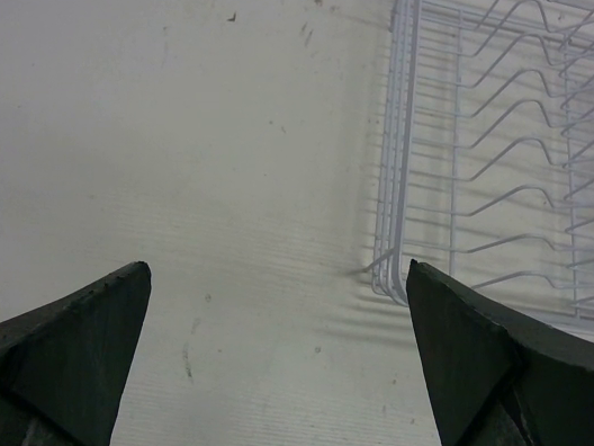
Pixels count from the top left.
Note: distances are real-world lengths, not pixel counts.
1. I'm wondering how far the spot at pixel 27,309 is from the spot at pixel 308,130.
0.257 metres
2. Estimate the true distance between the spot at pixel 534,295 and the spot at pixel 102,110.
0.394 metres
3. How far away does the spot at pixel 102,110 sit from the point where this was shot?
0.355 metres
